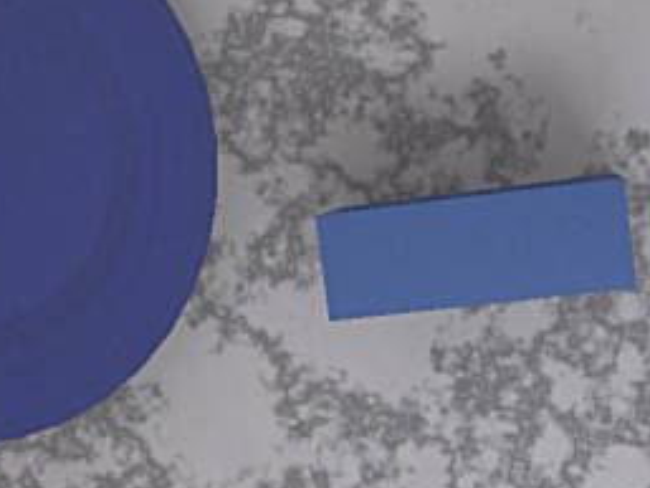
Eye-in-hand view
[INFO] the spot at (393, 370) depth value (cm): 46.6
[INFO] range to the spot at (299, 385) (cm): 47.5
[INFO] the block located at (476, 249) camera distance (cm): 39.7
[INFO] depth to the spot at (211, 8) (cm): 46.8
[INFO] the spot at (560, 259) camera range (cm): 39.1
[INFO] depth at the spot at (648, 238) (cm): 43.7
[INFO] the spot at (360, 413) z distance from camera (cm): 47.0
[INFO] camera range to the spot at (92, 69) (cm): 47.6
